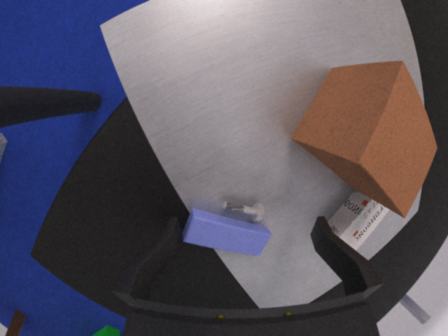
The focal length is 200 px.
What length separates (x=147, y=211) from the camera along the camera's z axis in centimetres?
14.8

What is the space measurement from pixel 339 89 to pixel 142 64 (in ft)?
0.45

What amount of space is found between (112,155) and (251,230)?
0.12 metres

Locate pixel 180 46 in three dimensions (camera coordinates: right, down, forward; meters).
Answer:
(-0.031, -0.081, 0.116)

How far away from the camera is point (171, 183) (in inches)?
5.70

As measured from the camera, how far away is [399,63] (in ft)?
0.24

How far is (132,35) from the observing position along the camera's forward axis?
10.6cm

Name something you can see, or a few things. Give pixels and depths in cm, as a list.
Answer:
- block (224,233): 14.9 cm
- box (371,131): 8.3 cm
- bolt (253,211): 15.4 cm

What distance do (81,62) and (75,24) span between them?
0.739 ft

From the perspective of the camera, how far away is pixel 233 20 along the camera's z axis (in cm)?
11.6

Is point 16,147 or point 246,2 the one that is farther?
point 16,147

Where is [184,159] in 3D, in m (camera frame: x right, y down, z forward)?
(-0.028, -0.006, 0.141)

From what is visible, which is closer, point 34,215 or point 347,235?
point 347,235

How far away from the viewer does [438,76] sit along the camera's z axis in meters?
0.18

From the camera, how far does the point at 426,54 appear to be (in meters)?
0.16

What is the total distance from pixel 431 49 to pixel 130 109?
1.434 ft

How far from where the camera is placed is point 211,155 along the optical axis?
144mm

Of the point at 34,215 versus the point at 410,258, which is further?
the point at 34,215
